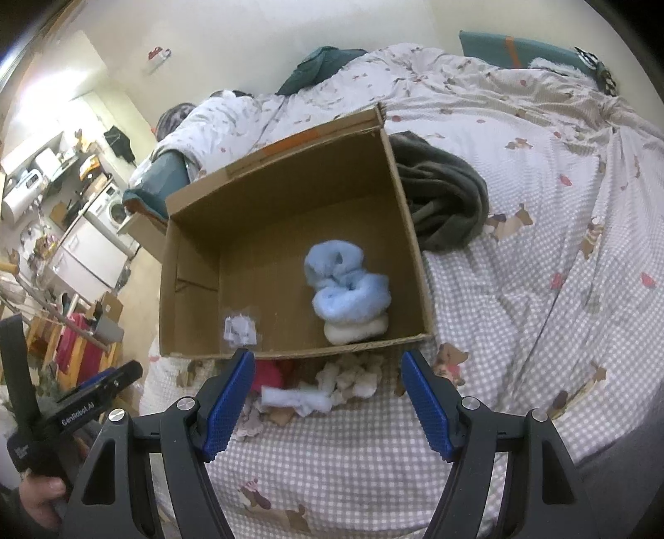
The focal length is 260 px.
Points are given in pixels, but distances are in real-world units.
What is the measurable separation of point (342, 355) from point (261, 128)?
97.9 centimetres

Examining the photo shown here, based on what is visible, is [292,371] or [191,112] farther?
[191,112]

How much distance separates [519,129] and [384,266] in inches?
17.45

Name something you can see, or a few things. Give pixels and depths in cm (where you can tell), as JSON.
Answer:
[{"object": "open cardboard box", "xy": [191, 265], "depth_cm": 30.9}, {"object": "small clear packet", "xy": [240, 330]}]

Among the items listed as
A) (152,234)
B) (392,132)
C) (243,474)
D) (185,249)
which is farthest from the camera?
(152,234)

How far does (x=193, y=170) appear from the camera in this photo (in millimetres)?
674

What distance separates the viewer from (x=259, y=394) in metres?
0.251

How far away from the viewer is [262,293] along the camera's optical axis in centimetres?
32.1

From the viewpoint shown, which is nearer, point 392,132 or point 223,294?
point 223,294

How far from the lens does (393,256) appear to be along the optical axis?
0.267 m

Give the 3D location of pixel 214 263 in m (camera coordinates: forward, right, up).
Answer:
(0.354, -0.172, 0.036)

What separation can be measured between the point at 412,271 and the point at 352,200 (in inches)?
4.58

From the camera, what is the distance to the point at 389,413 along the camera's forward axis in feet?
0.639

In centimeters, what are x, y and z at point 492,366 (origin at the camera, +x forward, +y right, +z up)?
(17.9, 13.9, -6.8)

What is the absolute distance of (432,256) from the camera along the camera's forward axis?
27.8 cm

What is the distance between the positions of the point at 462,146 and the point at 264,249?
38.4cm

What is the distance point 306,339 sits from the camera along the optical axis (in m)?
0.279

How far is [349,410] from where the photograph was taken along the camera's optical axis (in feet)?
0.705
